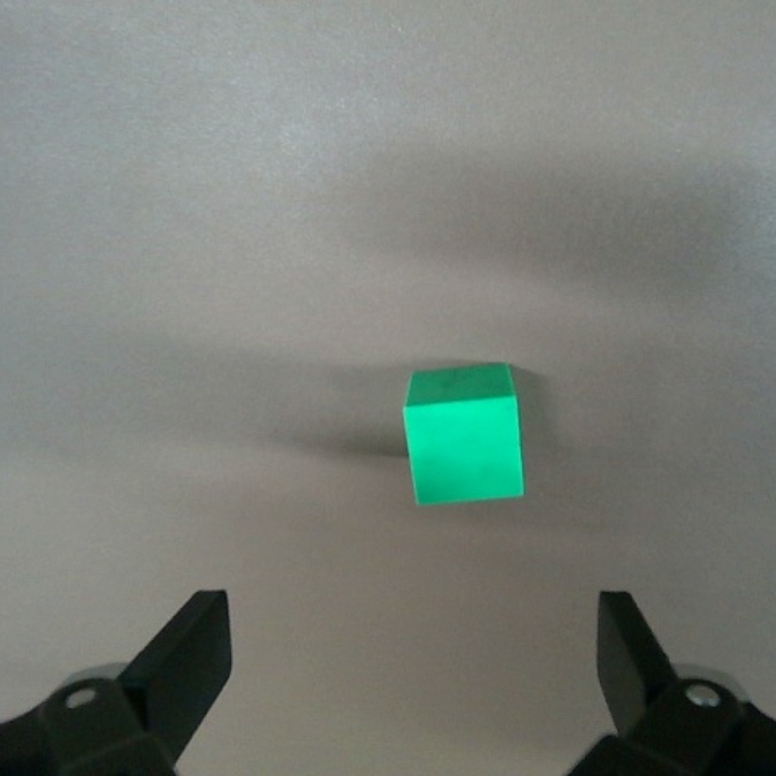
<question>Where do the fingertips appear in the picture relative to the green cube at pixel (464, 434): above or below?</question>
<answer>below</answer>
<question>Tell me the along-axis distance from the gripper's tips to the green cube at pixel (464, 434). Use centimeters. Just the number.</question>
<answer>3.0</answer>
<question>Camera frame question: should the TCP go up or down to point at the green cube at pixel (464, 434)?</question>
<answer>up</answer>
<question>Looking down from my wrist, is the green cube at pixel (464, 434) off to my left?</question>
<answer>no</answer>
